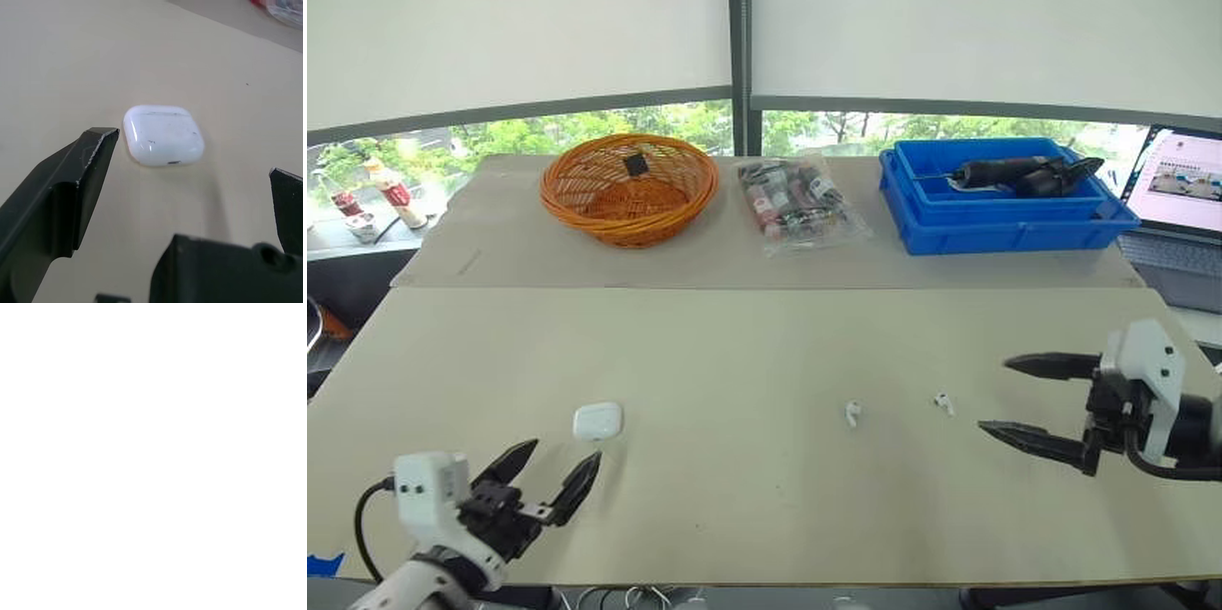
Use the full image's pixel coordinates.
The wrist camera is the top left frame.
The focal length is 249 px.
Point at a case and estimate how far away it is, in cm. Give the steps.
Position in the image: (163, 136)
Endpoints: (125, 135), (201, 135)
Apparent size = 201 − 125 = 76 px
Real size ≈ 4.8 cm
Depth = focal length × real size / apparent size = 249 × 4.8 / 76 = 15.7 cm
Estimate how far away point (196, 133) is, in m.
0.159
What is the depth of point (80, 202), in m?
0.063
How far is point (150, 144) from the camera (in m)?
0.146
